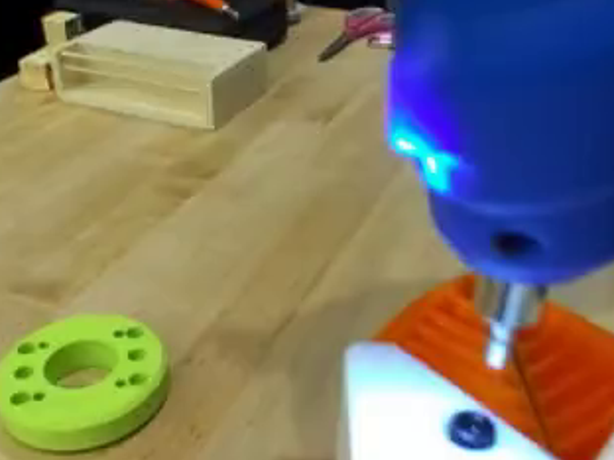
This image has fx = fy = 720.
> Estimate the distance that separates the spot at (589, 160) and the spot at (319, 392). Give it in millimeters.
320 mm
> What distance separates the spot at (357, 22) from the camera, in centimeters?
93.4 cm
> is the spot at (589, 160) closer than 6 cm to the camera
no
